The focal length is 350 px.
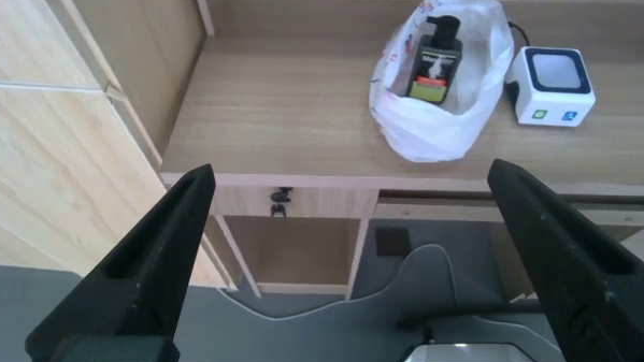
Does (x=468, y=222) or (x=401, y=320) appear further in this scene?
(x=468, y=222)

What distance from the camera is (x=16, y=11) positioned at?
341 mm

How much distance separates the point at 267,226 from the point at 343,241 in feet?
0.758

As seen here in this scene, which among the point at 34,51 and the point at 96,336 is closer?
the point at 96,336

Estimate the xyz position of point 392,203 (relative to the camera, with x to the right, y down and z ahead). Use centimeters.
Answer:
(10.9, 3.6, 56.3)

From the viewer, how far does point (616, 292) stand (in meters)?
0.074

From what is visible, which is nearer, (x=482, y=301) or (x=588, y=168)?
(x=588, y=168)

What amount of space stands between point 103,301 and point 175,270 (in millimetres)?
23

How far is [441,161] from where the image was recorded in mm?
499

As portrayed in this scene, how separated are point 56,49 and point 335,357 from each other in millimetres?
923

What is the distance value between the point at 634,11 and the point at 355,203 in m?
0.704

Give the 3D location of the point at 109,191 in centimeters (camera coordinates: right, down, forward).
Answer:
(-36.4, 1.9, 60.3)

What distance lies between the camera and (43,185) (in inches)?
23.75

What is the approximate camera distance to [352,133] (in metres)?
0.525

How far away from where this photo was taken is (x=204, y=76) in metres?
0.591

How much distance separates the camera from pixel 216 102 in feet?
1.830

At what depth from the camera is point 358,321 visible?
1026 mm

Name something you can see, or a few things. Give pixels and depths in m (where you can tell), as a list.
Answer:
- bag (435,97)
- scanner (555,85): 0.515 m
